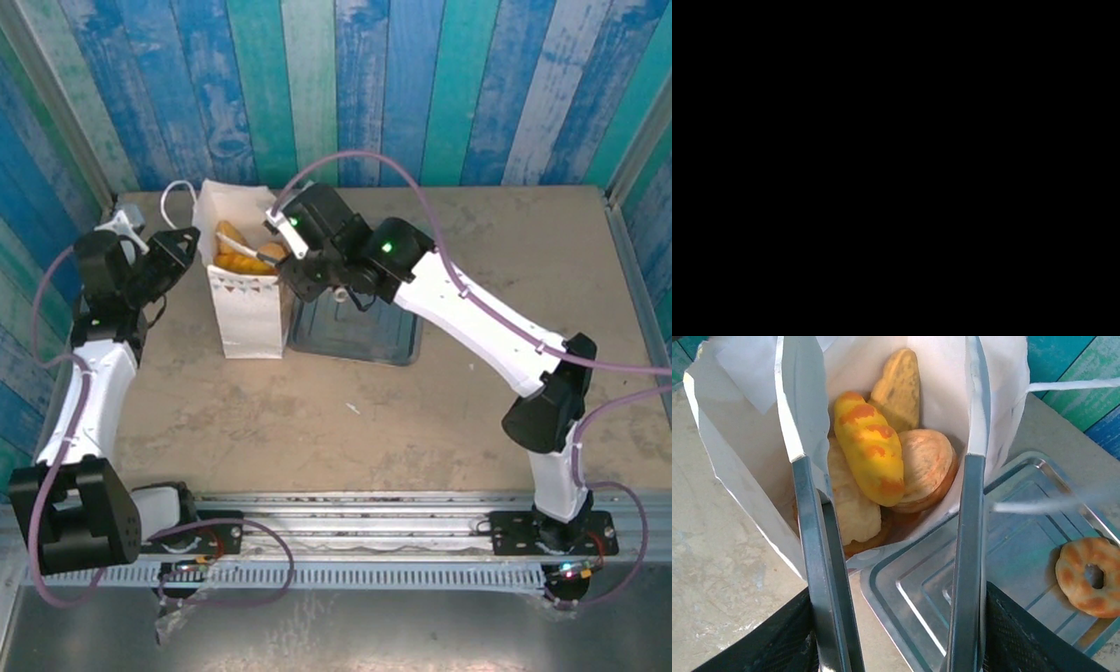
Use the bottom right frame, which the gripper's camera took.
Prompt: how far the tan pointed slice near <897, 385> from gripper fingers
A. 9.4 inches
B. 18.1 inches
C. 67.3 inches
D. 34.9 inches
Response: A

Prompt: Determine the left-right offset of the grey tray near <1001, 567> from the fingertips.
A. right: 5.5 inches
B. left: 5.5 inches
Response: A

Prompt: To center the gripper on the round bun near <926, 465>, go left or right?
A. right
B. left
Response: A

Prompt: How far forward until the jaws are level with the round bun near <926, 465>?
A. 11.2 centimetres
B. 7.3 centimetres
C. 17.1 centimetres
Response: C

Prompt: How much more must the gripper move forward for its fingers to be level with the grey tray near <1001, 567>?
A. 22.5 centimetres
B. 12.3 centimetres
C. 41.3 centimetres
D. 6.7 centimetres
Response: A

